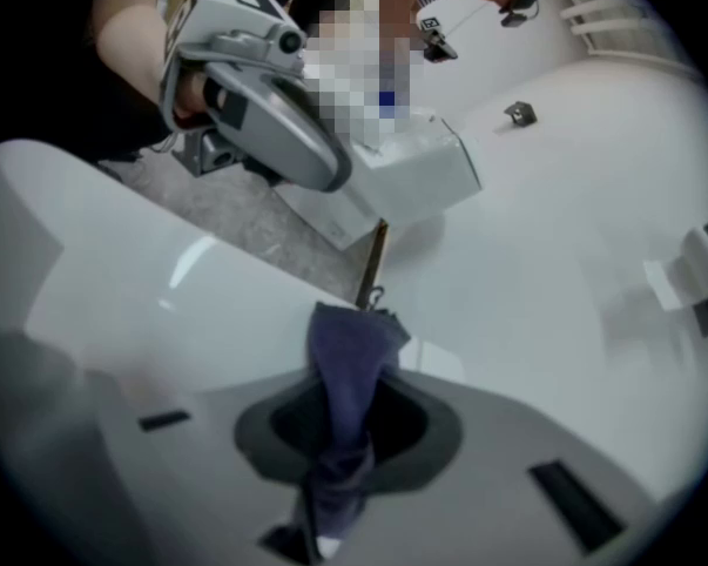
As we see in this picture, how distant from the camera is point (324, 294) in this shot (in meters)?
0.115

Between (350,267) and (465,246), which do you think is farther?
(350,267)

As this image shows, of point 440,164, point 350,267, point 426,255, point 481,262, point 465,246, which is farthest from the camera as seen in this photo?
point 350,267

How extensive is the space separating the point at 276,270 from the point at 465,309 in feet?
1.650

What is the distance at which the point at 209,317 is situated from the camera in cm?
7.0

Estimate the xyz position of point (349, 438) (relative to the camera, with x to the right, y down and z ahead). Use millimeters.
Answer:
(-2, 78, 73)

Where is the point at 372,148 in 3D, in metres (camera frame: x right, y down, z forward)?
(0.057, -0.388, 0.438)

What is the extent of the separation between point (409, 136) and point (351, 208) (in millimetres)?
354

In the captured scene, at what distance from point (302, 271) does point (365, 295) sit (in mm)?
301

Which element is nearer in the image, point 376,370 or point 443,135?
point 376,370

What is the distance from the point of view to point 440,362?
0.189 metres

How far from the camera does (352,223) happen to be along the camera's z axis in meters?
0.692

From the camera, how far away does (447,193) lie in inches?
16.70

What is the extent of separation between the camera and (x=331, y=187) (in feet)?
0.292

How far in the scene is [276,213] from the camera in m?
0.637

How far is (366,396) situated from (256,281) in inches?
3.29

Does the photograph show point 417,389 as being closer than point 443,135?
Yes

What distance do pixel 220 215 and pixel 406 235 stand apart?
0.770 m

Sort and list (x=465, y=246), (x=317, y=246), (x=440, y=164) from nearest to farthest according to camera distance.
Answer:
(x=440, y=164)
(x=465, y=246)
(x=317, y=246)

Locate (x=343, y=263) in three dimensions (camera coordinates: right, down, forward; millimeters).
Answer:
(-48, -89, 811)

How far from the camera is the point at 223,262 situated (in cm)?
8.0

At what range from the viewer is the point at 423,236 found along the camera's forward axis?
28.28 inches

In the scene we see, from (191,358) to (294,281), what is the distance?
0.223ft
